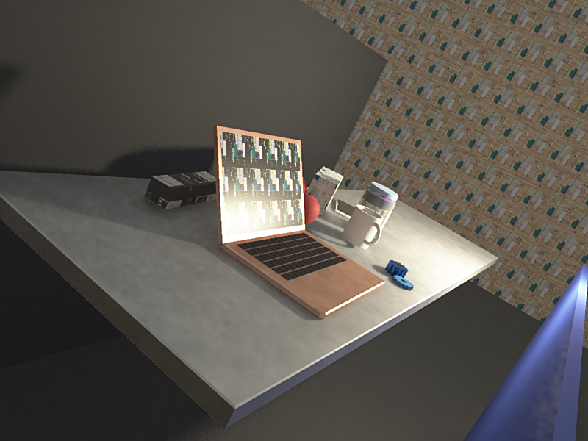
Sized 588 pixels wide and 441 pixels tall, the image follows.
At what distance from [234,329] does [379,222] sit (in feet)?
2.198

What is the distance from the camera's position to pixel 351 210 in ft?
5.135

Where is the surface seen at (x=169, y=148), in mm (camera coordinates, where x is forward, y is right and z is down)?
(1438, -335, -192)

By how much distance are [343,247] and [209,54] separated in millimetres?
607

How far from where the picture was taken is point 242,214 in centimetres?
93.6

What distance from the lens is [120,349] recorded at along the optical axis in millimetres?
1654

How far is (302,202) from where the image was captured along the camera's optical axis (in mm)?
1156

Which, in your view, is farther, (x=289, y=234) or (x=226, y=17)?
(x=226, y=17)

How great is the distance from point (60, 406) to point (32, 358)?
17.9 centimetres

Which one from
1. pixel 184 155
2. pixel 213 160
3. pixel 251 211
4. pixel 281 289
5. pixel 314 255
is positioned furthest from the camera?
pixel 213 160

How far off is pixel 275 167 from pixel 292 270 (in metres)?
0.236

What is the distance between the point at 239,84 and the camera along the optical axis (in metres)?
1.527

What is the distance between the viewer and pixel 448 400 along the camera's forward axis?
2.335 m

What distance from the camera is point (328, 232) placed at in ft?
4.175

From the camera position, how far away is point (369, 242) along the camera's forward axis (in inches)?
49.24

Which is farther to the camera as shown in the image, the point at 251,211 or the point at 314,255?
the point at 314,255

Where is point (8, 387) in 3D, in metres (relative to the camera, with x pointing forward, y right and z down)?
(1.326, -0.707, 0.414)

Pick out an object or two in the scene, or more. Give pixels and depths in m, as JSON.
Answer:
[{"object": "mug", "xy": [363, 227], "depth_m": 1.260}, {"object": "laptop", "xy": [277, 223], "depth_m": 1.051}, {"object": "box", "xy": [324, 187], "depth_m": 1.366}]
